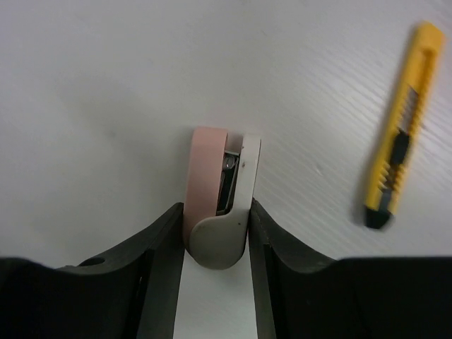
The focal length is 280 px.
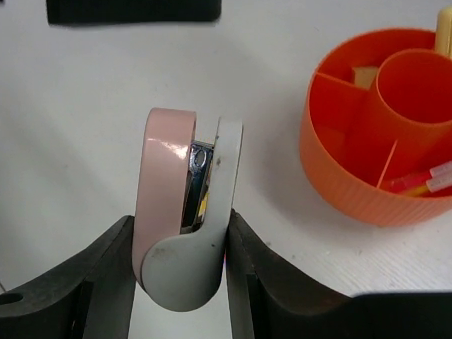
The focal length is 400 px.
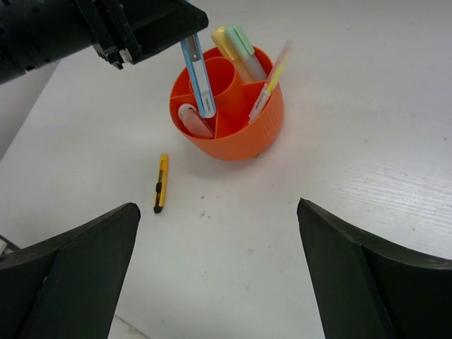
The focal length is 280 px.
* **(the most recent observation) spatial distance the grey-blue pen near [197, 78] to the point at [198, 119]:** 9.4 centimetres
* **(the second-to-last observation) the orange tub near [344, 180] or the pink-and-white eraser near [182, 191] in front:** The pink-and-white eraser
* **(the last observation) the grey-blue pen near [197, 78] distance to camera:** 28.1 centimetres
